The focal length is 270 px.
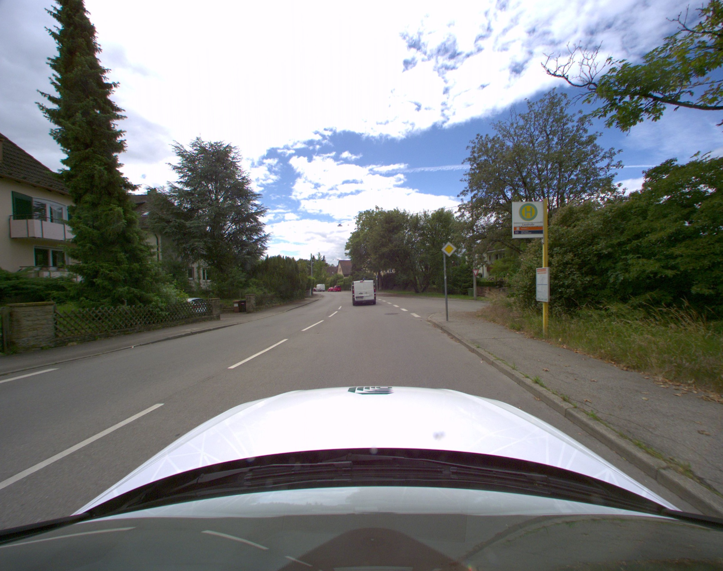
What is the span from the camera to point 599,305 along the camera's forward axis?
23.0ft

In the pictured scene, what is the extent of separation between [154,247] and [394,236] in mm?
27611

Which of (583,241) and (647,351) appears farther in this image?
(583,241)

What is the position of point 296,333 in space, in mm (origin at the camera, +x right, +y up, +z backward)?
(-2357, -1624, -9069)

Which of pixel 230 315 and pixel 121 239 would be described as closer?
pixel 121 239

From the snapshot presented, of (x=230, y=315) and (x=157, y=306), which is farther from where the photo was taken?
(x=230, y=315)

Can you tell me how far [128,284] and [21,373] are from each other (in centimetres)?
611

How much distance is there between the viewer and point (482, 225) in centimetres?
1298

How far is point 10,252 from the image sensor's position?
46.8ft

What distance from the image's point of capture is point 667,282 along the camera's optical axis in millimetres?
5976

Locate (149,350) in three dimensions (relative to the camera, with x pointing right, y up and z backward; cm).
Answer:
(-633, -191, -789)

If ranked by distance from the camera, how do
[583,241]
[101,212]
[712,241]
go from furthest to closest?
1. [101,212]
2. [583,241]
3. [712,241]

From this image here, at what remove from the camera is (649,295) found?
5.81 m

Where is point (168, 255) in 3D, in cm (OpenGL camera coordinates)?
(-1914, 273, -2612)

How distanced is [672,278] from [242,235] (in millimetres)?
25729

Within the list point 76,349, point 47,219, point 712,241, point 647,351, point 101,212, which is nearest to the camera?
point 647,351

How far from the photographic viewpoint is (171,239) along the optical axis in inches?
1052

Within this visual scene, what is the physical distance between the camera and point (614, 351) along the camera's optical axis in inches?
183

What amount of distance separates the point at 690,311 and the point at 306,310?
17661 millimetres

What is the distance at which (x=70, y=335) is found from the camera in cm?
871

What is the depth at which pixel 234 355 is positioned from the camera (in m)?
6.43

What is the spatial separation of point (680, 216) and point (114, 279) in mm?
17588

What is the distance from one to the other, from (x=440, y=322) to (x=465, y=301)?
18.4m
